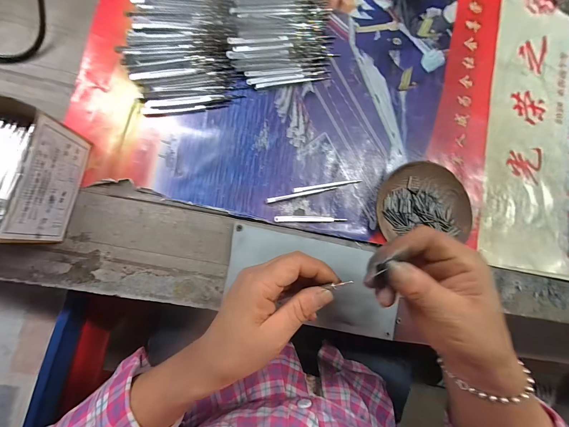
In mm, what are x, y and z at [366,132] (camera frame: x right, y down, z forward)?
(102, -102, 316)

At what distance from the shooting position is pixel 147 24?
27.3 cm

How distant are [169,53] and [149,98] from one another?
0.178ft

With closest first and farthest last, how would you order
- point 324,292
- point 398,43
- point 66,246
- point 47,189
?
point 324,292
point 47,189
point 66,246
point 398,43

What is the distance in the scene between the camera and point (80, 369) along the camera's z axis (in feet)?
1.367

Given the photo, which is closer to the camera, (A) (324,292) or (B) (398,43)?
(A) (324,292)

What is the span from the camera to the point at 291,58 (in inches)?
11.87

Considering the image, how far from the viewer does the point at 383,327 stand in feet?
0.951

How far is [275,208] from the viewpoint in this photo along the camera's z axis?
0.296 meters

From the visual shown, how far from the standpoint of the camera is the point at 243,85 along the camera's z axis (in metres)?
0.303

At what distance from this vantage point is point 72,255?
26.8cm

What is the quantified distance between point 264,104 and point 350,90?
0.367 ft

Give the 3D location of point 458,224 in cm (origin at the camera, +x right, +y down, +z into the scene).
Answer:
(21.0, 1.3, 30.5)

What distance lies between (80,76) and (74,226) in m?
0.169

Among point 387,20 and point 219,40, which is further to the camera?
point 387,20

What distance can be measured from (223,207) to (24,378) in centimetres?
44.0

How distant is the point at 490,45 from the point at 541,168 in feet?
0.585

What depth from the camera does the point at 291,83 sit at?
0.312 metres

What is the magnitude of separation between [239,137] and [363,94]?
0.168 metres

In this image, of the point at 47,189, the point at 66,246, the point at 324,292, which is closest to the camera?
the point at 324,292

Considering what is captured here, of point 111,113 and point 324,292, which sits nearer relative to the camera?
point 324,292

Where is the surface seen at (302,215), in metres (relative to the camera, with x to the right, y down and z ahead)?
(0.021, 0.003, 0.299)

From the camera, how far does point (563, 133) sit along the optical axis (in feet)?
1.140
